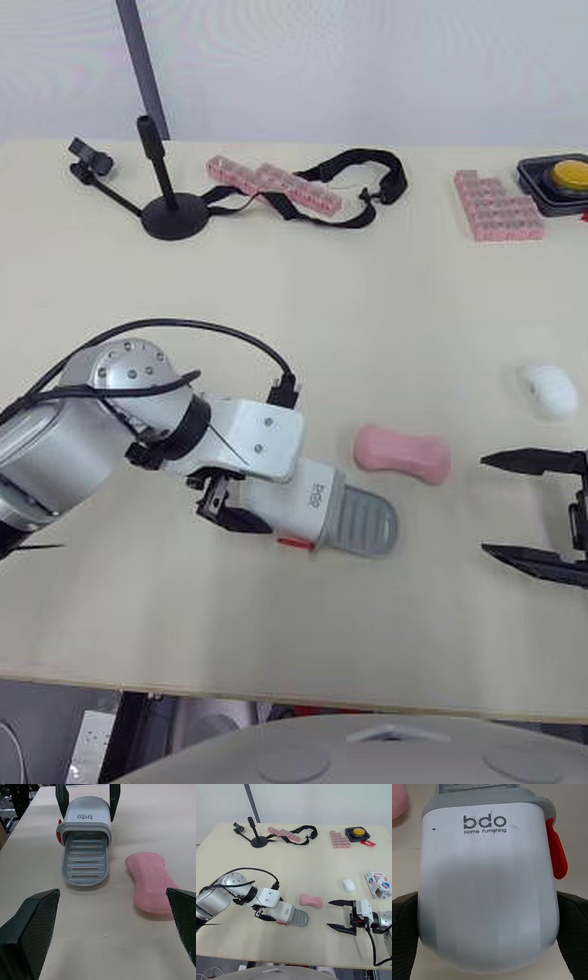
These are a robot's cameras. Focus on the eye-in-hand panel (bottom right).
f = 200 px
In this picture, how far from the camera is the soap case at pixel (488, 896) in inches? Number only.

3.1

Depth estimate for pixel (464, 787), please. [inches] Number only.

4.3

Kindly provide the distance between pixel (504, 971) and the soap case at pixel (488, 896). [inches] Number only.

1.2

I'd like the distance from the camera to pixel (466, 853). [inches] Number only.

3.3

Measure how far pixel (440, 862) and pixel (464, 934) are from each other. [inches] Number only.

1.3

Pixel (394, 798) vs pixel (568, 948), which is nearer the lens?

pixel (568, 948)

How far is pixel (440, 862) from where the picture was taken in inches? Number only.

3.3

